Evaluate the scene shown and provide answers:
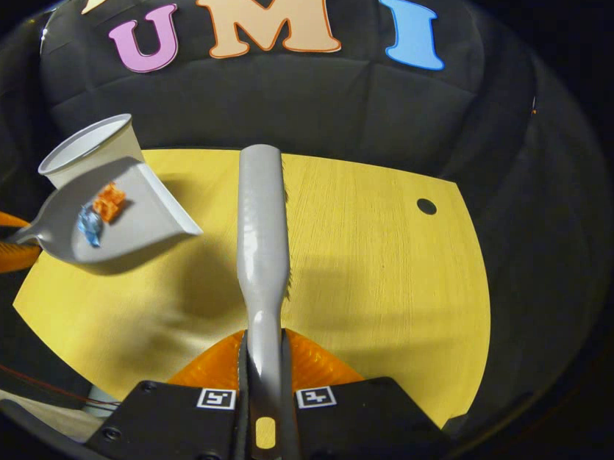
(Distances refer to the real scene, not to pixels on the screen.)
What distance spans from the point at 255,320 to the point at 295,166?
12.90 inches

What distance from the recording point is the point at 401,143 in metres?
0.49

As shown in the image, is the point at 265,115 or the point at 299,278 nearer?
the point at 299,278

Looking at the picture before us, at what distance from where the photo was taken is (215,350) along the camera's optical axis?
9.6cm

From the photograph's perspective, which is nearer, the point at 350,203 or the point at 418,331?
the point at 418,331

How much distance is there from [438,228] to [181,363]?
36.3 cm

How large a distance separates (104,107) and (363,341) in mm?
883

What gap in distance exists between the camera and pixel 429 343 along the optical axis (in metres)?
0.19

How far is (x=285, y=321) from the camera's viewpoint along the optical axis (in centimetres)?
21.1

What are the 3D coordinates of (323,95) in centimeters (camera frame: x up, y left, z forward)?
(32.6, -4.9, 43.0)

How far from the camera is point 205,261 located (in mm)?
255

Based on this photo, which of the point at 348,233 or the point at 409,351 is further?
the point at 348,233

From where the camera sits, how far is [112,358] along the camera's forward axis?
0.15 meters

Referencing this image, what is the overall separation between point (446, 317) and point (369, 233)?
15.1 centimetres

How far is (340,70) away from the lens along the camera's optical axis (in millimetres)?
374

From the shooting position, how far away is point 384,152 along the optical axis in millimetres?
525

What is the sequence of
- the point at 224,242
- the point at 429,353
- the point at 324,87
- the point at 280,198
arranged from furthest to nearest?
the point at 324,87, the point at 224,242, the point at 429,353, the point at 280,198

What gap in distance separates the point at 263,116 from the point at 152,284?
468 mm

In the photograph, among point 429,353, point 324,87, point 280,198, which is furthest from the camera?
point 324,87

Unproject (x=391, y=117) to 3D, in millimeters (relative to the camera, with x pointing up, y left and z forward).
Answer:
(278, -199, 445)

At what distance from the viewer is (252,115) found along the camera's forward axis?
48.8 cm

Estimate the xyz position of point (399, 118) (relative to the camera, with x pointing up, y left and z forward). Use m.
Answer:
(0.275, -0.218, 0.443)

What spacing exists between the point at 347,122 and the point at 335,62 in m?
0.16
